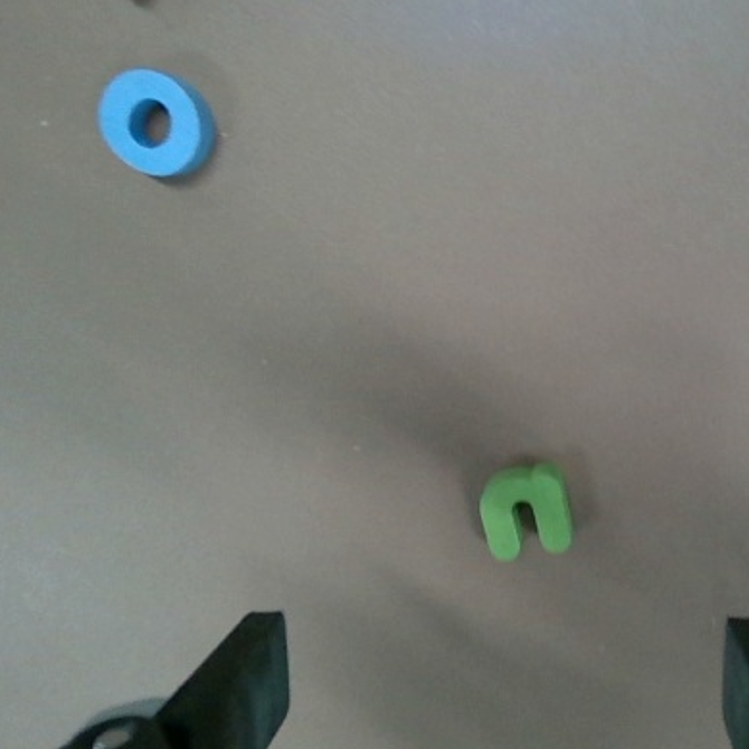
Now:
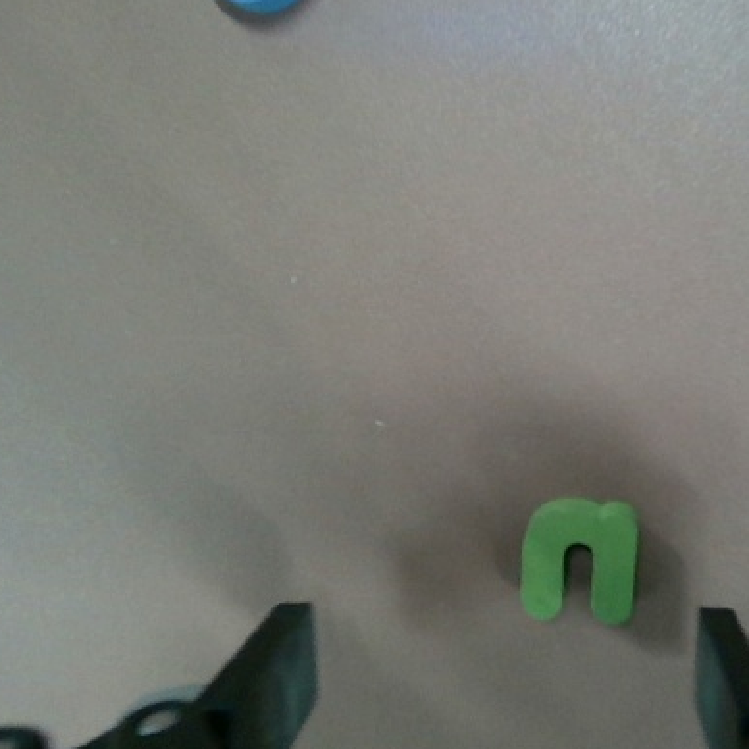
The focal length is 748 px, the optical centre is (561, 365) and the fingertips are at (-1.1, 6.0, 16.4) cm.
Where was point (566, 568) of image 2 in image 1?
[517, 520]
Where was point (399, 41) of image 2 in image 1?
[293, 170]
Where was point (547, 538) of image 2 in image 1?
[497, 501]
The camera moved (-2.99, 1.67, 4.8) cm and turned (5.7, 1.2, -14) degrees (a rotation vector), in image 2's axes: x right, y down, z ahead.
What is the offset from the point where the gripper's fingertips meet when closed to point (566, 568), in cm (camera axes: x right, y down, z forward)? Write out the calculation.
Match in image 1: (517, 520)
Lens distortion: small
Corrected for the turn = (517, 520) rotated by (-5.7, -1.2, 14) degrees = (454, 581)
Shift in x = 454 - 566 = -112 px
Pixels from centre = 454 - 561 = -107 px
Depth = (focal length * move right - pixels from centre * move ahead) / shift = (748 * (-2.99) - (-107) * 4.8) / (-112) = (-2236.52 - (-513.6)) / (-112) = -1722.92 / (-112) = 15.4 cm
Right of the camera = (x - centre x) * depth / focal length = (566 - 561) * 15.4 / 748 = 0.1 cm
Down from the camera = (y - centre y) * depth / focal length = (568 - 365) * 15.4 / 748 = 4.2 cm
Offset = (right, down, depth) - fingertips = (0.1, 4.2, 15.4) - (-1.1, 6.0, 16.4) = (1.2, -1.8, -1.0) cm
Would closing now pinch that exact spot? no
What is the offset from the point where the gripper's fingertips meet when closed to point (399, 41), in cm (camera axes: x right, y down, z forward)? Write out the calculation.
Match in image 1: (293, 170)
Lens distortion: small
Corrected for the turn = (293, 170) rotated by (-5.7, -1.2, 14) degrees = (328, 187)
Shift in y = 187 - 41 = 146 px
Pixels from centre = 187 - 365 = -178 px
Depth = (focal length * move down - pixels from centre * move ahead) / shift = (748 * 1.67 - (-178) * 4.8) / 146 = (1249.16 - (-854.4)) / 146 = 2103.56 / 146 = 14.4 cm
Right of the camera = (x - centre x) * depth / focal length = (399 - 561) * 14.4 / 748 = -3.1 cm
Down from the camera = (y - centre y) * depth / focal length = (41 - 365) * 14.4 / 748 = -6.2 cm
Offset = (right, down, depth) - fingertips = (-3.1, -6.2, 14.4) - (-1.1, 6.0, 16.4) = (-2.0, -12.2, -2.0) cm
Would closing now pinch that exact spot? no
